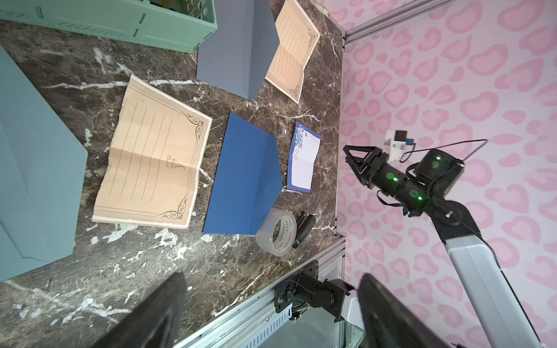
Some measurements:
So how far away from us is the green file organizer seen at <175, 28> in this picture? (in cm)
approx. 24.4 centimeters
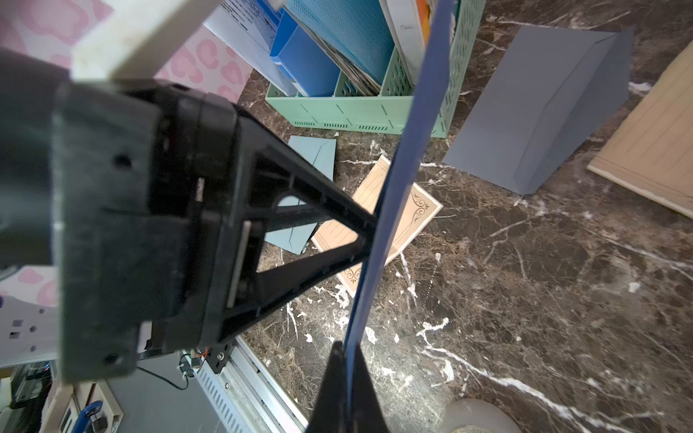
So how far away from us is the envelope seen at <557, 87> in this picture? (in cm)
approx. 32.0 centimeters
